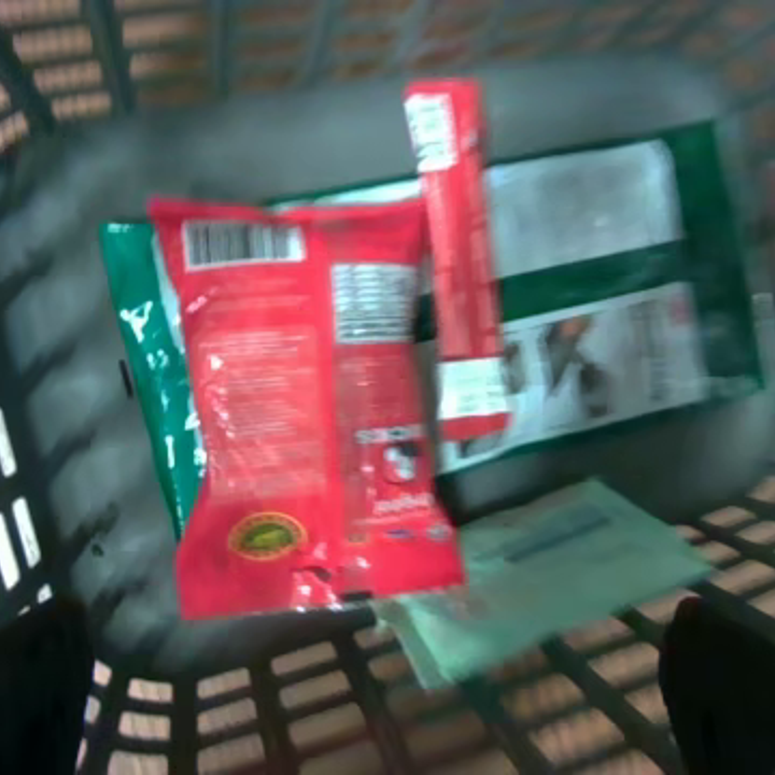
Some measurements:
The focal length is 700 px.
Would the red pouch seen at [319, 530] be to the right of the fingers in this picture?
no
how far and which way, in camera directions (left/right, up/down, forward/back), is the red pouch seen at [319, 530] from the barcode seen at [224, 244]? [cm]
right 3.4; down 10.8; forward 1.1
